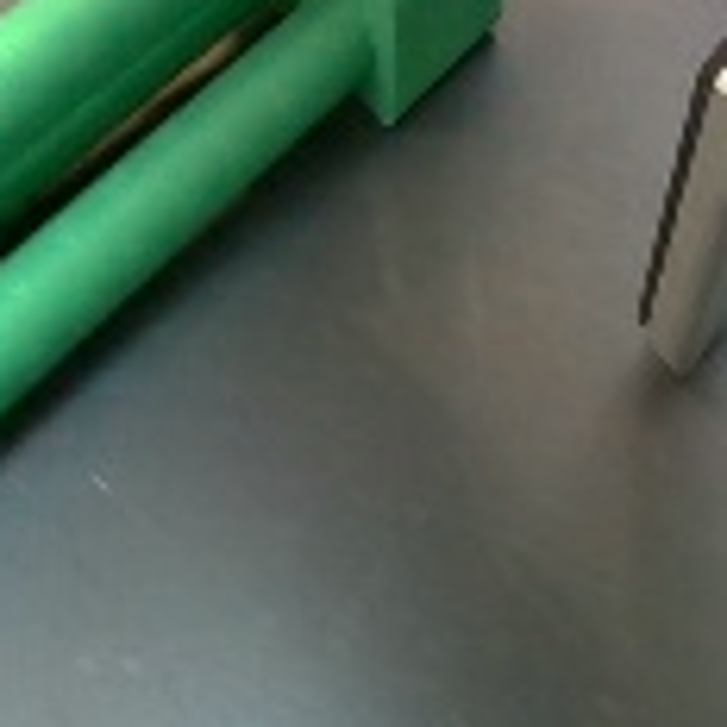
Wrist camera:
(1) What's the distance from my viewpoint to point (184, 379)?
a. 0.252 metres
b. 0.133 metres
Solution: b
(2) Compute the depth of point (191, 285) in camera coordinates.
a. 0.139 metres
b. 0.202 metres
c. 0.293 metres
d. 0.096 metres
Solution: a
(3) Straight-line distance, point (291, 466) to point (191, 285)?
a. 0.012 metres
b. 0.026 metres
Solution: b
(4) In this image, is point (303, 316) over 0.3 metres away from the camera?
a. Yes
b. No
Solution: b
(5) What is the distance between the camera and point (291, 466)?
a. 0.040 metres
b. 0.072 metres
c. 0.128 metres
Solution: c
(6) i need the depth for point (686, 579)
a. 0.181 metres
b. 0.120 metres
Solution: b
(7) Work out how far point (648, 529) is from point (303, 316).
a. 0.032 metres
b. 0.051 metres
Solution: b
